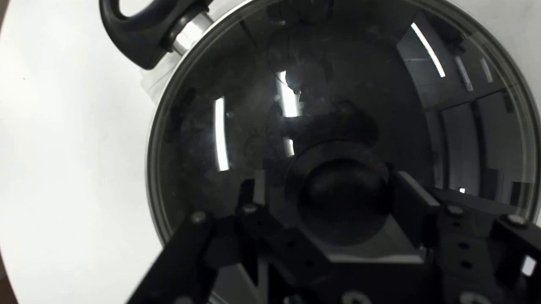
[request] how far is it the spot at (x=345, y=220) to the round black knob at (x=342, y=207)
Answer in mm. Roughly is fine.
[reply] Around 7 mm.
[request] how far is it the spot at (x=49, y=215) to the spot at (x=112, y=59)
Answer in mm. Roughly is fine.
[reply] Around 190 mm.
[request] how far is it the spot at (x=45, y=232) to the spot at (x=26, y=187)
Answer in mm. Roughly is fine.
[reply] Around 55 mm.
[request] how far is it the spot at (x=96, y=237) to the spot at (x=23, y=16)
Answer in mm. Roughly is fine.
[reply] Around 240 mm.
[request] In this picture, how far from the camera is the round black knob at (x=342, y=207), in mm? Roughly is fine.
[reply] Around 157 mm.
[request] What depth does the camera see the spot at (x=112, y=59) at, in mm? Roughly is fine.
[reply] Around 312 mm.
